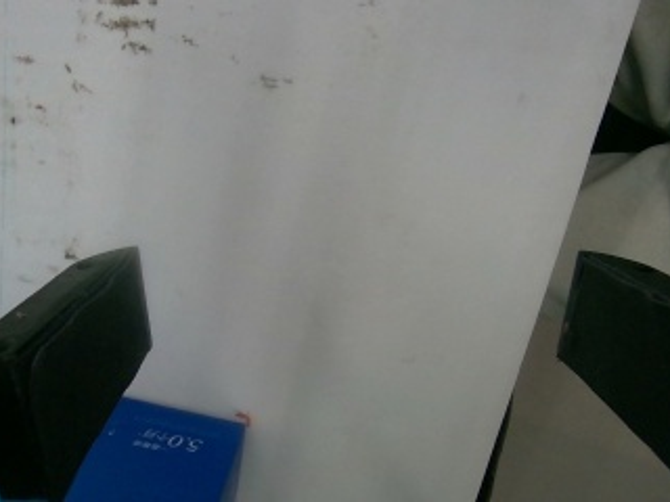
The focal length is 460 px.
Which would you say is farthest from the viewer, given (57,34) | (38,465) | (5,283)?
(5,283)

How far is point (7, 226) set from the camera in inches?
9.37

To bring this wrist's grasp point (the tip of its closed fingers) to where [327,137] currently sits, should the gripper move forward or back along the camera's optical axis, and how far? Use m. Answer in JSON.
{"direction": "forward", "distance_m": 0.114}

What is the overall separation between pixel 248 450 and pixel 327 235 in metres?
0.138

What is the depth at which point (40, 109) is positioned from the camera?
0.738 feet

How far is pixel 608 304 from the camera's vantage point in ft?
0.275

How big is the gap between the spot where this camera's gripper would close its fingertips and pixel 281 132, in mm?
135

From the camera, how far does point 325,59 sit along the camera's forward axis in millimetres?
220

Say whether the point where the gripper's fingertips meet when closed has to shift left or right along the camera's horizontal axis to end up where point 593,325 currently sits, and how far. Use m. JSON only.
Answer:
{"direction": "right", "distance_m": 0.045}

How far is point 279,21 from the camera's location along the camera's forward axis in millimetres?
216

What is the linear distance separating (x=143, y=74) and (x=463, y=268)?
19.1 cm

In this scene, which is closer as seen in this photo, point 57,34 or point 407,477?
point 57,34

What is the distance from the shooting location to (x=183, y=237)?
0.782 feet

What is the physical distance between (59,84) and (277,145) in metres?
0.115

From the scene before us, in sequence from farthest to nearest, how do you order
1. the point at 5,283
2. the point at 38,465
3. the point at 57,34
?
1. the point at 5,283
2. the point at 57,34
3. the point at 38,465

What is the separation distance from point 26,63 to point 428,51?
0.658 ft

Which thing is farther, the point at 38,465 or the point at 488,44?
the point at 488,44

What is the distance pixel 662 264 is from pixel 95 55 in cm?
39.9

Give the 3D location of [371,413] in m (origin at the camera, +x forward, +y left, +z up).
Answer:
(0.260, -0.020, -0.092)

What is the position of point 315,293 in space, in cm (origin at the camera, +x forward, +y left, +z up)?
(24.5, 1.1, -2.3)

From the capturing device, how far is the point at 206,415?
0.261 m

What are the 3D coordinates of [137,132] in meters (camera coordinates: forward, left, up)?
(0.227, 0.102, 0.061)

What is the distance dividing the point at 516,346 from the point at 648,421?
182 mm

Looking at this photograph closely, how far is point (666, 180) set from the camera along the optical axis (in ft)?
1.213

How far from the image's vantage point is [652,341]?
0.075 metres

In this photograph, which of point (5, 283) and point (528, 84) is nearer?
point (528, 84)

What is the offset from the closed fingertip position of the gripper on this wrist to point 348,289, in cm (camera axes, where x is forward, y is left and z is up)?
(13.0, -0.4, -1.3)
